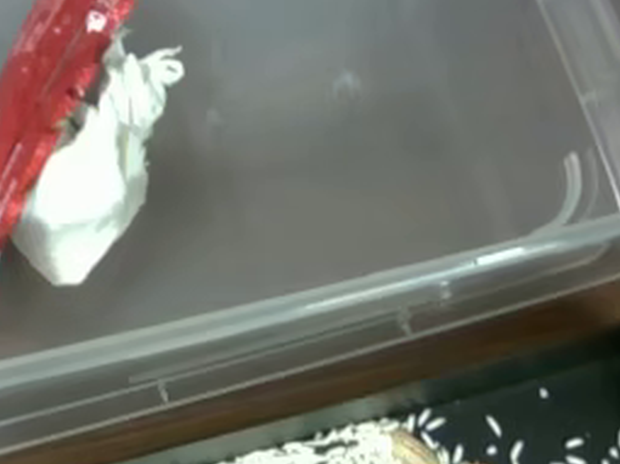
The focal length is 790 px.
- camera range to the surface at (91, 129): 0.221m
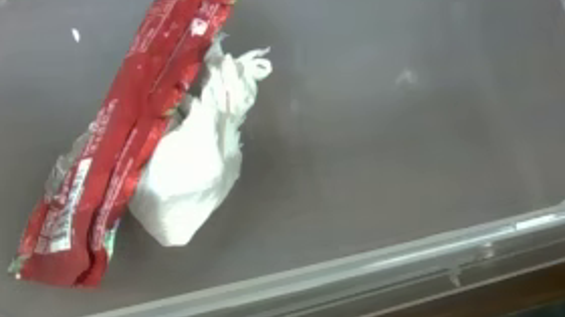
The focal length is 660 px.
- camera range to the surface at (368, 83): 0.288m
